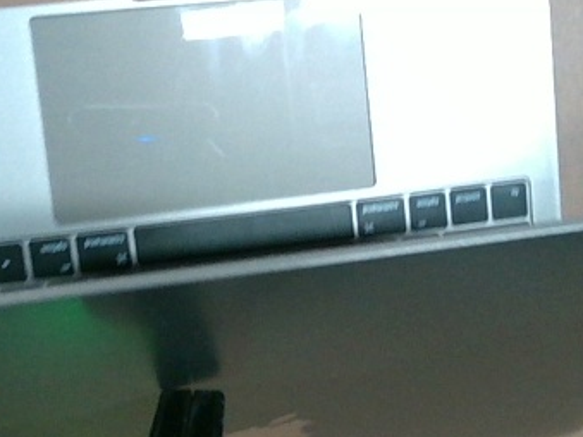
What is the distance between the camera and point (226, 320)? [millimetres] Tell me briefly.
Point (226, 320) appears at a camera distance of 145 mm.
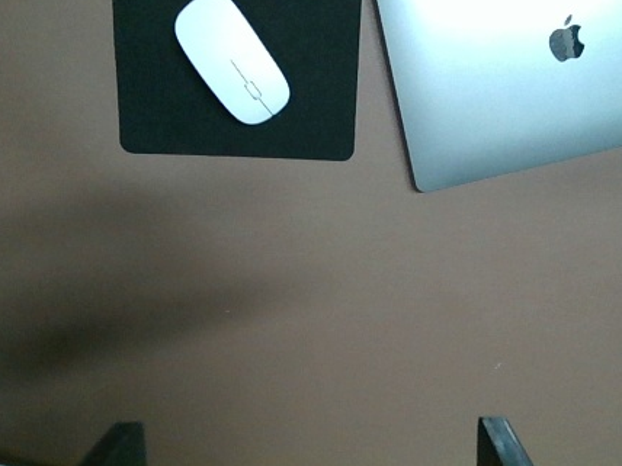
What is the distance between the camera and point (568, 337)? [millimetres] Tell me briefly.
Point (568, 337) appears at a camera distance of 559 mm.
